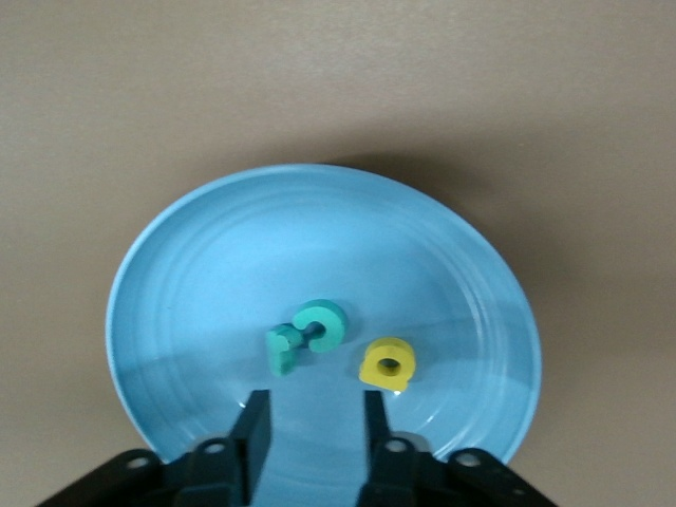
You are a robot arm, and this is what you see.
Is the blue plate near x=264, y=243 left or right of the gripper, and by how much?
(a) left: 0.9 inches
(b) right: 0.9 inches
(a)
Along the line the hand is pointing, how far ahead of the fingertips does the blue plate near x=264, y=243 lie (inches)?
1.0 inches
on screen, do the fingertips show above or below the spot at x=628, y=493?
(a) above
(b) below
(a)
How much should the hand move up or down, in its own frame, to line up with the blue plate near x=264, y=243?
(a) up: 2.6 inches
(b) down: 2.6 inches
(a)
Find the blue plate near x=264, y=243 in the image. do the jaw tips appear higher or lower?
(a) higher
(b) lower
(b)
